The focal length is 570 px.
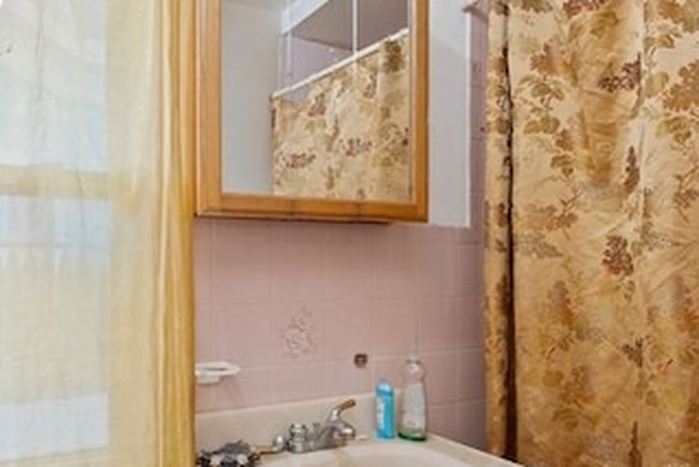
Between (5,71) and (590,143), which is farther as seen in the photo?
(590,143)

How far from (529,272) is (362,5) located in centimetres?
76

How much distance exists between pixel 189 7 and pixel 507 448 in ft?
4.28

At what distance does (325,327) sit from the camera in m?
1.38

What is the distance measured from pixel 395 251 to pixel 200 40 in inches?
28.5

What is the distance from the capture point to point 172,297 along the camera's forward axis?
3.31ft

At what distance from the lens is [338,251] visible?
56.1 inches

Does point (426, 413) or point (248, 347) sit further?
point (426, 413)

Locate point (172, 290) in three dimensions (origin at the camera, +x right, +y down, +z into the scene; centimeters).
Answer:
(-34, 11, 101)

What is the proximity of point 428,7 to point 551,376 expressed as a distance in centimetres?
95

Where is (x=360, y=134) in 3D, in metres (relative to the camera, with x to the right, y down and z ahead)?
(0.01, -0.23, 1.40)

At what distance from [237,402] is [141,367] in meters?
0.31

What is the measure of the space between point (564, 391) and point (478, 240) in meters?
0.46

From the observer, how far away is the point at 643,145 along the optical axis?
1.29 m

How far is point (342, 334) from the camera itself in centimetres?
141

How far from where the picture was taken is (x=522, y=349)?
1.50 m

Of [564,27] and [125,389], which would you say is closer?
[125,389]

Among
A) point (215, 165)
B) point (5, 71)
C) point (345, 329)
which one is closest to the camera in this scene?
point (5, 71)

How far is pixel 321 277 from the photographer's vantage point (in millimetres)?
1386

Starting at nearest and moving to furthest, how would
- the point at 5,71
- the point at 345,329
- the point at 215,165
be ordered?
the point at 5,71
the point at 215,165
the point at 345,329

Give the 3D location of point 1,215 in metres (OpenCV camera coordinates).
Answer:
(-0.59, -0.03, 0.86)

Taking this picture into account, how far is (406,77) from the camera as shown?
1.47m

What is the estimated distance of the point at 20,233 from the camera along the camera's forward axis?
874 mm
